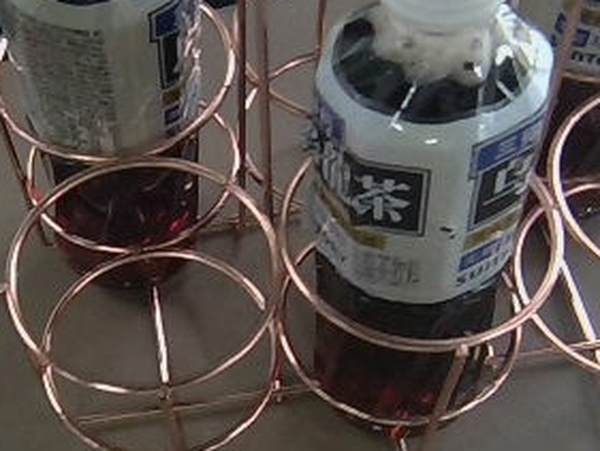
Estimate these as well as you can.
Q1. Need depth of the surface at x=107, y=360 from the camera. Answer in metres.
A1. 0.41

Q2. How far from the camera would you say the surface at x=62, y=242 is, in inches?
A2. 16

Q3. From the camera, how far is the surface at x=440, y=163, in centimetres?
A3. 26

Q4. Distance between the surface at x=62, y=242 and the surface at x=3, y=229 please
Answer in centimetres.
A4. 7

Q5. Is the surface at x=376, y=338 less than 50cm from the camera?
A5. Yes.

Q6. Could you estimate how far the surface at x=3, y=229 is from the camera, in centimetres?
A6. 45

